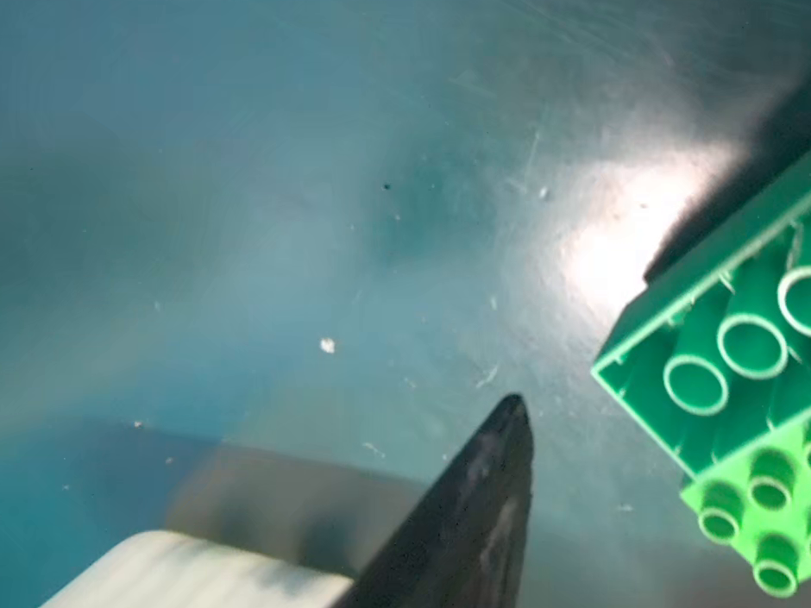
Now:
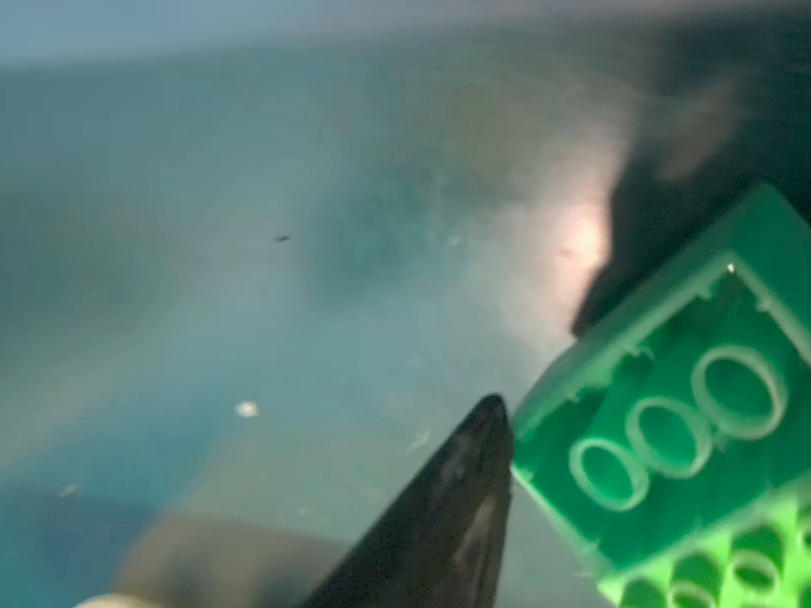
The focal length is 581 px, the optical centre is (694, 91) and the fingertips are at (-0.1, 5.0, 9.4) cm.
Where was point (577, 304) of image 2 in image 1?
[656, 248]
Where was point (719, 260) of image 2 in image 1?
[809, 194]
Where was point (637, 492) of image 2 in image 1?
[723, 396]
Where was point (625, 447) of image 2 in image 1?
[714, 359]
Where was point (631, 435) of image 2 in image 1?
[720, 348]
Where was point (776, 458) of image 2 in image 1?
out of view
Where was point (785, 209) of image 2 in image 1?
out of view
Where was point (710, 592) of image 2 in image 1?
[785, 483]
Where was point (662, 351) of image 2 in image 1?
[739, 280]
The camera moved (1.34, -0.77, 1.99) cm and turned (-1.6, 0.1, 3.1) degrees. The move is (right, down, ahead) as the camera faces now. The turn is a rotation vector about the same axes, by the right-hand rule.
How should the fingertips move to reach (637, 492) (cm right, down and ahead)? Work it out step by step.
Same point in image 1: (723, 396)
Lens distortion: small
Without the rotation = (723, 396) rotated by (1.6, -0.1, -3.1) degrees = (737, 374)
Shift in y = 374 − 492 = -118 px
Pixels from centre = 374 − 91 = 283 px
Depth = (focal length × move down − pixels from centre × move ahead) / shift = (581 × (-0.77) − 283 × 1.99) / (-118) = (-447.37 − 563.17) / (-118) = -1010.54 / (-118) = 8.6 cm
Right of the camera ≈ -0.9 cm
Down from the camera ≈ 5.6 cm
From the fingertips = (right, down, depth) − fingertips = (-0.9, 5.6, 8.6) − (-0.1, 5.0, 9.4) = (-0.8, 0.6, -0.8) cm
Between the fingers? yes
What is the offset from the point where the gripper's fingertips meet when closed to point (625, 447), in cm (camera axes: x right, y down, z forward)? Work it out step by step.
Same point in image 1: (714, 359)
Lens distortion: small
Without the rotation = (714, 359) rotated by (1.6, -0.1, -3.1) degrees = (727, 338)
Shift in y = 338 − 447 = -109 px
Pixels from centre = 338 − 91 = 247 px
Depth = (focal length × move down − pixels from centre × move ahead) / shift = (581 × (-0.77) − 247 × 1.99) / (-109) = (-447.37 − 491.53) / (-109) = -938.9 / (-109) = 8.6 cm
Right of the camera ≈ -1.0 cm
Down from the camera ≈ 5.0 cm
From the fingertips = (right, down, depth) − fingertips = (-1.0, 5.0, 8.6) − (-0.1, 5.0, 9.4) = (-0.9, 0.0, -0.8) cm
Between the fingers? yes
